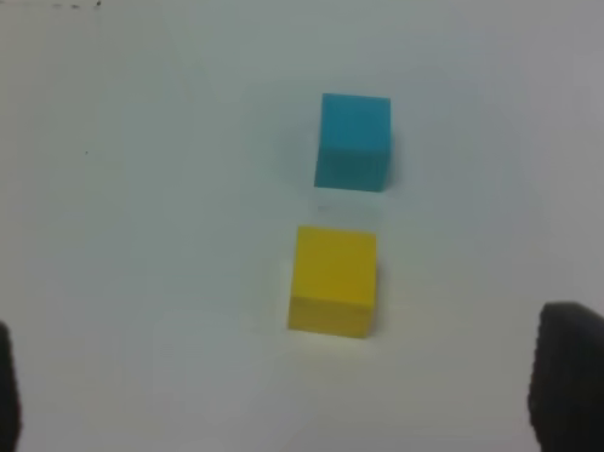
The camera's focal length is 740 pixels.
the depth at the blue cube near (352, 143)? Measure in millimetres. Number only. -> 404
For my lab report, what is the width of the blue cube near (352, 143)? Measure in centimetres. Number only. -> 4
